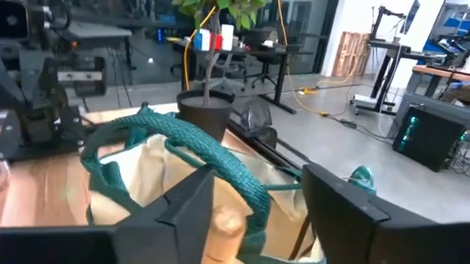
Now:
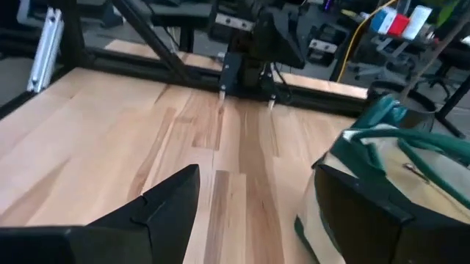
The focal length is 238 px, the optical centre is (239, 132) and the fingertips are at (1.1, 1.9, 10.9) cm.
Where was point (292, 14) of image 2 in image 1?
[13, 50]
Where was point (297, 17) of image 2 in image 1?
[18, 52]
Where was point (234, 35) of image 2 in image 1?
out of view
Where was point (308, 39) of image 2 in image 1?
[43, 74]
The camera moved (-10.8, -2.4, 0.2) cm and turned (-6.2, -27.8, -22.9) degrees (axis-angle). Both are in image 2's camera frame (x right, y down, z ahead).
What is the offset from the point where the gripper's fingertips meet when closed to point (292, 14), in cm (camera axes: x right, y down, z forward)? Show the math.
Same point in image 1: (13, 50)
Lens distortion: small
Corrected for the turn = (13, 50) rotated by (6.2, 27.8, 22.9) degrees = (205, -4)
Parallax in x = 205 − 292 = -87 px
Pixels from centre = 205 − 239 = -34 px
Depth = (focal length × move right − pixels from centre × move ahead) / parallax = (238 × (-10.8) − (-34) × 0.2) / (-87) = (-2570.4 − (-6.8)) / (-87) = -2563.6 / (-87) = 29.5 cm
Right of the camera ≈ 6.7 cm
Down from the camera ≈ -14.8 cm
Offset = (right, down, depth) − fingertips = (6.7, -14.8, 29.5) − (1.1, 1.9, 10.9) = (5.6, -16.7, 18.6) cm
Between the fingers? no
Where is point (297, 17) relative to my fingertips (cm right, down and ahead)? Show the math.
Same point in image 1: (18, 52)
Lens distortion: small
Corrected for the turn = (18, 52) rotated by (6.2, 27.8, 22.9) degrees = (208, -2)
Parallax in x = 208 − 297 = -89 px
Pixels from centre = 208 − 239 = -31 px
Depth = (focal length × move right − pixels from centre × move ahead) / parallax = (238 × (-10.8) − (-31) × 0.2) / (-89) = (-2570.4 − (-6.2)) / (-89) = -2564.2 / (-89) = 28.8 cm
Right of the camera = (x − centre x) × depth / focal length = (297 − 239) × 28.8 / 238 = 7.0 cm
Down from the camera = (y − centre y) × depth / focal length = (17 − 132) × 28.8 / 238 = -13.9 cm
Offset = (right, down, depth) − fingertips = (7.0, -13.9, 28.8) − (1.1, 1.9, 10.9) = (5.9, -15.8, 17.9) cm
Between the fingers? no
